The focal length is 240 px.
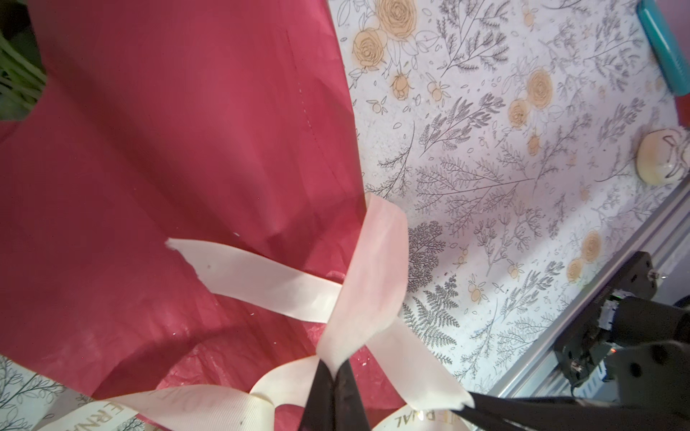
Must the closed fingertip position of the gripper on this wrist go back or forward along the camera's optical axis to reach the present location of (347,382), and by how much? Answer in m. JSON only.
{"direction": "back", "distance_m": 0.019}

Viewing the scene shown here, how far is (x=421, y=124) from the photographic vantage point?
0.722ft

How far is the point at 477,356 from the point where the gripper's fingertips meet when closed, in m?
0.249

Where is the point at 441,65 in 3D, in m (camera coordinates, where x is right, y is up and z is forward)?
(0.098, 0.138, 0.221)

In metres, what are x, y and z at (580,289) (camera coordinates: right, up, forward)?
(0.319, -0.077, 0.312)

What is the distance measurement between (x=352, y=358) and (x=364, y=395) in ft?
0.091

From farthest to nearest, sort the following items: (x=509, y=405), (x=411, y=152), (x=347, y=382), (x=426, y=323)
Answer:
(x=426, y=323), (x=411, y=152), (x=509, y=405), (x=347, y=382)

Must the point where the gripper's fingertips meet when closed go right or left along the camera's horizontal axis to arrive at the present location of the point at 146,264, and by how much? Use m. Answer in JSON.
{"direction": "left", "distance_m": 0.115}

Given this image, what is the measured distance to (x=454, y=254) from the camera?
0.244 meters

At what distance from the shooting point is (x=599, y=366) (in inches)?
12.19

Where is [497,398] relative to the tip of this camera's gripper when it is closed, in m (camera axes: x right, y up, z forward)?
(0.079, -0.026, 0.021)

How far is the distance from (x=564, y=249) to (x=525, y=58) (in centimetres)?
21.2

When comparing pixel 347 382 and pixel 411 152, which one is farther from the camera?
pixel 411 152

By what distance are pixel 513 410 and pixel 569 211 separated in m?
0.289

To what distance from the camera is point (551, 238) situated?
0.287m

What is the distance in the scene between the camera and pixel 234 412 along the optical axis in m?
0.133

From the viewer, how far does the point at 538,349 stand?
0.297 metres

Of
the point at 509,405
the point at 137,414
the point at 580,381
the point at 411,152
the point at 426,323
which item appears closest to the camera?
the point at 509,405

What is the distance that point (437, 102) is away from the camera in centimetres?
22.3

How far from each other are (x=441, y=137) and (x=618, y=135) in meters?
0.276

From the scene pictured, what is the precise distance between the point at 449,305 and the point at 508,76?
22.8cm

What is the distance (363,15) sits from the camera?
195 millimetres

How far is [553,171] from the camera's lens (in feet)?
0.913

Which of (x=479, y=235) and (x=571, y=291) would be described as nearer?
(x=479, y=235)

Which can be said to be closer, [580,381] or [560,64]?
[560,64]

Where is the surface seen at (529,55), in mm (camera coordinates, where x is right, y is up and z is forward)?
(204, 167, 253)

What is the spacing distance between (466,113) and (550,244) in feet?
0.613
